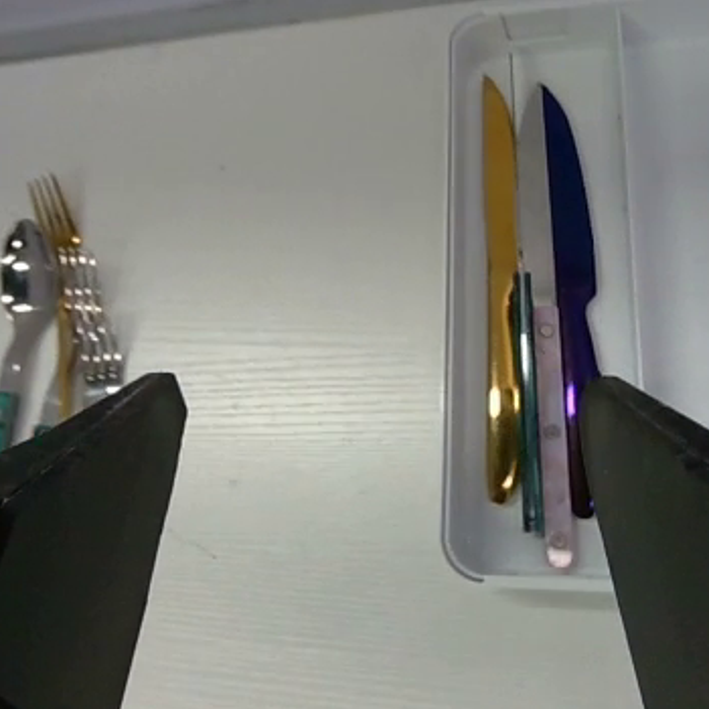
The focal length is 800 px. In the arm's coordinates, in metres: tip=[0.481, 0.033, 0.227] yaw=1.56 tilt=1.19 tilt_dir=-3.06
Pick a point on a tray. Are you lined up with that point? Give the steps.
Tray: at (707, 244)
Where the gripper would land, going straight down: (507, 482)
Offset right in the picture ≈ 0.098 m
Offset up in the picture ≈ 0.104 m
Picture right, in the arm's axes = (cos(yaw), sin(yaw)) = (cos(1.56), sin(1.56)) = (0.011, 1.000)
Picture up, in the arm's axes = (-sin(yaw), cos(yaw)) = (-1.000, 0.011)
Move = offset right × picture right + offset up × picture up = 0.098 × (0.011, 1.000) + 0.104 × (-1.000, 0.011) = (-0.103, 0.099) m
Goal = tip + move = (0.481, 0.033) + (-0.103, 0.099) = (0.378, 0.132) m
Distance to move = √((-0.103)² + 0.099²) = 0.143 m
Lined up (within 0.02 m)? 0.143 ≥ 0.02, so no
